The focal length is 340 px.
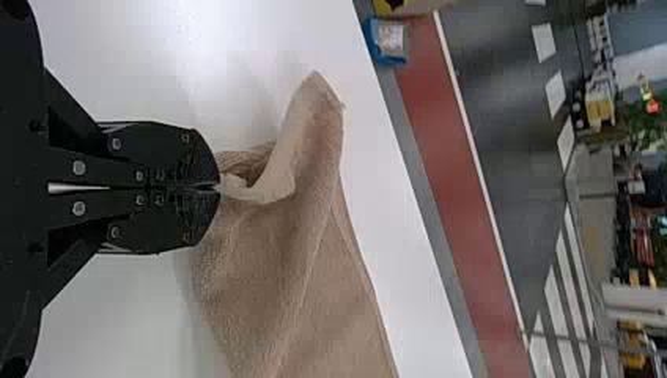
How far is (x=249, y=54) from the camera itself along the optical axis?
29.3 centimetres

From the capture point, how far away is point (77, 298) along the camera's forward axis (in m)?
0.193

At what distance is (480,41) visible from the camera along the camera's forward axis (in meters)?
3.357

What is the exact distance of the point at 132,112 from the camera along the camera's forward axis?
22.2 centimetres

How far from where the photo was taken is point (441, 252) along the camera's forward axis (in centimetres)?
216.3

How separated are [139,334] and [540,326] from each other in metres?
4.325

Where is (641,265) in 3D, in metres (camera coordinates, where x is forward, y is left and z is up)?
(7.730, -7.042, -1.784)

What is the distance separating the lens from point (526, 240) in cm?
362.7

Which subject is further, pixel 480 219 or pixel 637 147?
pixel 637 147

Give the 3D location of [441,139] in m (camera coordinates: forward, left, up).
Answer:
(2.384, -0.753, 0.337)

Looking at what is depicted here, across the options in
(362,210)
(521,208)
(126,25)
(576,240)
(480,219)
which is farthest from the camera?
(576,240)

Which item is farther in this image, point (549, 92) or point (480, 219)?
point (549, 92)

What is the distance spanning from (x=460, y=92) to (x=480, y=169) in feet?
2.194

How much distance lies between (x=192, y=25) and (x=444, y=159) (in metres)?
2.302

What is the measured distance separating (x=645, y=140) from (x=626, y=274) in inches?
119.54

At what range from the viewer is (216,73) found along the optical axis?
26.8cm

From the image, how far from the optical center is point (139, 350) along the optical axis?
211 millimetres

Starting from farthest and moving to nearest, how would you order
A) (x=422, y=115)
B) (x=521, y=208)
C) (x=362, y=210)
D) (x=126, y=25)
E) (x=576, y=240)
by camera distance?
(x=576, y=240) → (x=521, y=208) → (x=422, y=115) → (x=362, y=210) → (x=126, y=25)

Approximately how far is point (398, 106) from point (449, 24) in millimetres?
1276

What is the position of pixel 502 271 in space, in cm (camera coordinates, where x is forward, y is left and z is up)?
(296.7, -147.9, -73.7)

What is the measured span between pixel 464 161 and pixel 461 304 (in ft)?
3.508

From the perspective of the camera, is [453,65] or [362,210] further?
[453,65]

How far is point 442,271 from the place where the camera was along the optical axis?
7.066ft
